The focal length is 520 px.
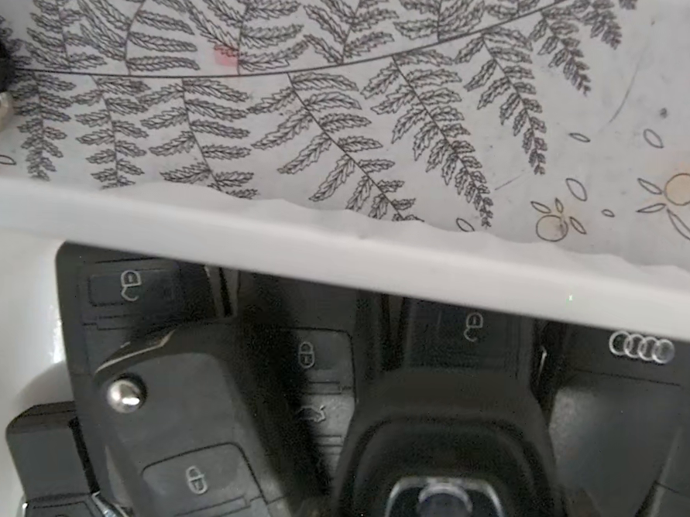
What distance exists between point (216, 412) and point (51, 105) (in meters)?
0.079

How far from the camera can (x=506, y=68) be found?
11.7 cm

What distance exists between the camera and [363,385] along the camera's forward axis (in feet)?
0.400

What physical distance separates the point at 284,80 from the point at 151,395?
0.070 m

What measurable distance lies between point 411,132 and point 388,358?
0.051 meters

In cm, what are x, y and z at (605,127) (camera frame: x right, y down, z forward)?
(6.4, -3.0, 11.7)

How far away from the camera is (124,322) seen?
0.126 m

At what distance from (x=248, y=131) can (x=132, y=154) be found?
0.029 meters

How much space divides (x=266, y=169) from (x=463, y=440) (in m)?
0.079

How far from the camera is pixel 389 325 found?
0.402ft

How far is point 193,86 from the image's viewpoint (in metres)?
0.129

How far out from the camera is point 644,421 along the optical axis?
0.366ft

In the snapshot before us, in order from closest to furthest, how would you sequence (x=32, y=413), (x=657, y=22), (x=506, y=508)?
1. (x=506, y=508)
2. (x=657, y=22)
3. (x=32, y=413)

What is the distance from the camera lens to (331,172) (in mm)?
130

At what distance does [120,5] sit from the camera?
126 mm

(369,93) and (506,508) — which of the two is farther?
(369,93)

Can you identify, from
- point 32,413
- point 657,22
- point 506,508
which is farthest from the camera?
point 32,413

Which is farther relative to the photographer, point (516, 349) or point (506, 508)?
point (516, 349)

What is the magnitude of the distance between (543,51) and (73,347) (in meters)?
0.124

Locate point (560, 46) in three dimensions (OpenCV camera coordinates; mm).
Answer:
(51, -47, 114)

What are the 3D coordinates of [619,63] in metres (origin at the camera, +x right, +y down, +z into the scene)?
(0.066, -0.044, 0.112)

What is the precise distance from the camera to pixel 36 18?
130mm

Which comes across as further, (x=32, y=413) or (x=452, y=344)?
(x=32, y=413)
